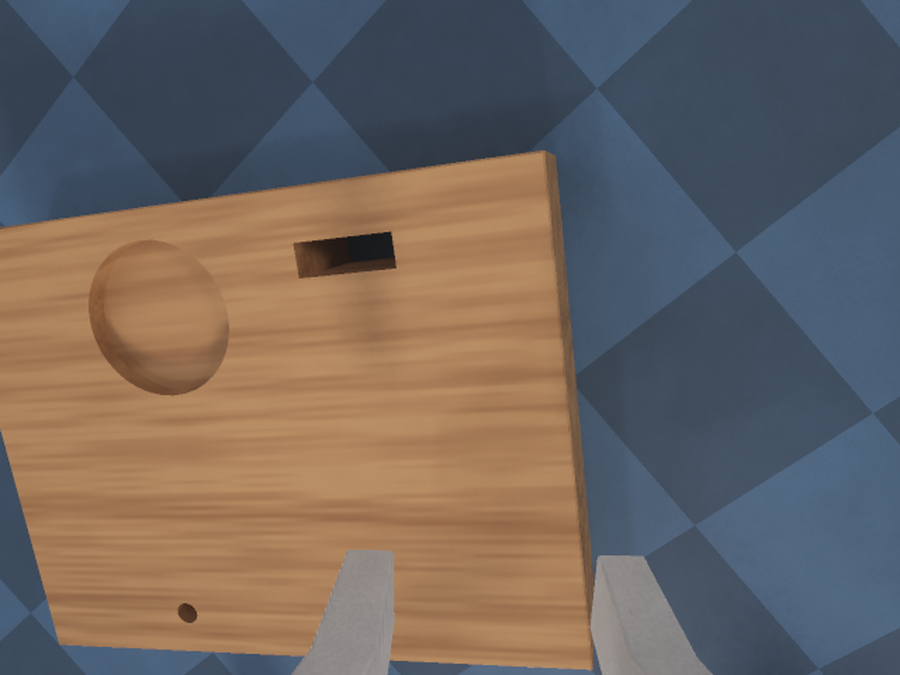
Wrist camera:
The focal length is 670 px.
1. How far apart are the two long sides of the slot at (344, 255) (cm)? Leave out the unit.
1
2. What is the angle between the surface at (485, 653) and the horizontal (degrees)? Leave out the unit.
0
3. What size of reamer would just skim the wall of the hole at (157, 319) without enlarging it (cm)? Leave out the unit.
4
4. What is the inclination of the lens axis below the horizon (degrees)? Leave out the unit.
72
